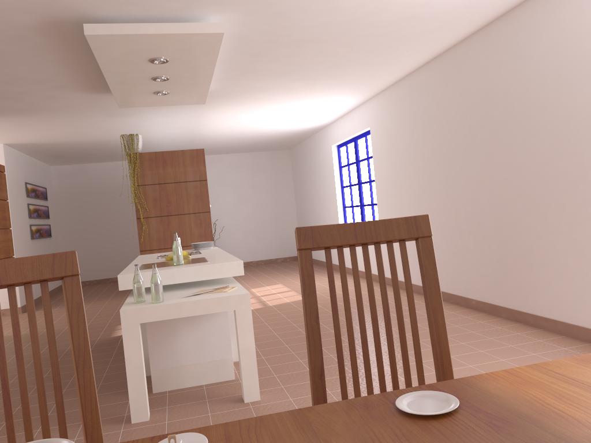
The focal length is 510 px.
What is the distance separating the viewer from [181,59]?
3971 mm

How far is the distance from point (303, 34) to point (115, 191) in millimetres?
7655

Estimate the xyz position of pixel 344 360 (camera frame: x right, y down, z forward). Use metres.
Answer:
(0.35, 1.00, 3.68)

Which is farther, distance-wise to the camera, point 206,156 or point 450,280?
point 206,156

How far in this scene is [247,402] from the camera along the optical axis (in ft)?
9.94

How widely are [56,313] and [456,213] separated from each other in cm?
555

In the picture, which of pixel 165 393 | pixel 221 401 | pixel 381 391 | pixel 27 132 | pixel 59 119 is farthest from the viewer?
pixel 27 132

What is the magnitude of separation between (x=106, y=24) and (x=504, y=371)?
3.22 m

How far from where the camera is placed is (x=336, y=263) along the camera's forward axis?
9.04 m

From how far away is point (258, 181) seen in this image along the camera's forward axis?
37.3ft

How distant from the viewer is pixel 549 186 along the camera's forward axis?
3777 millimetres

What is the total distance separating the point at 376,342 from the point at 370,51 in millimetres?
3967

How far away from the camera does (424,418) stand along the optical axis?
0.84 metres

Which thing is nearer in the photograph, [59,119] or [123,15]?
[123,15]

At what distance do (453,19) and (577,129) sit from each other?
52.2 inches

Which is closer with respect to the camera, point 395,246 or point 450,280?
point 450,280

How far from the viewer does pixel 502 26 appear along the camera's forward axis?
161 inches

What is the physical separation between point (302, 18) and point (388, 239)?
293 centimetres

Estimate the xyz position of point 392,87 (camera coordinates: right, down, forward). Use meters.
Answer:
(1.16, -1.61, 6.16)

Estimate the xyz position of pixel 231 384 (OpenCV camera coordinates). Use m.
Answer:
(-0.42, 1.08, 3.39)

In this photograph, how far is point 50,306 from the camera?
3.61 feet

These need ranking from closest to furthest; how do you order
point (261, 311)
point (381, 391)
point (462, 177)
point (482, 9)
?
1. point (381, 391)
2. point (482, 9)
3. point (462, 177)
4. point (261, 311)

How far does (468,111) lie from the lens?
4.67 meters
